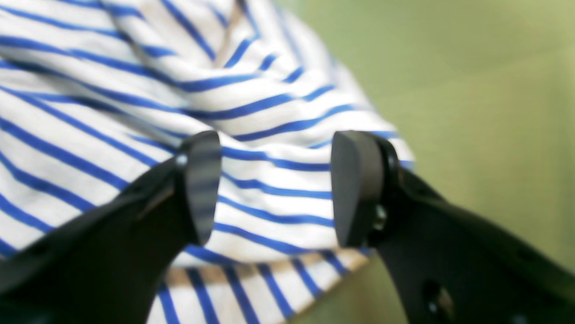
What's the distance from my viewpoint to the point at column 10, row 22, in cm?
Its depth is about 15.7 centimeters.
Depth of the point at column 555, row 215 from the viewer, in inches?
Close to 7.3 inches.
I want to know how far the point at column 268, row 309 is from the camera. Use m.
I'd estimate 0.152 meters.
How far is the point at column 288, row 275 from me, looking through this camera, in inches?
Depth: 6.1 inches.
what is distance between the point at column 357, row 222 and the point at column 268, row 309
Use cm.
Approximately 9.4 centimeters.
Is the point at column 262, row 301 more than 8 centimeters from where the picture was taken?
yep
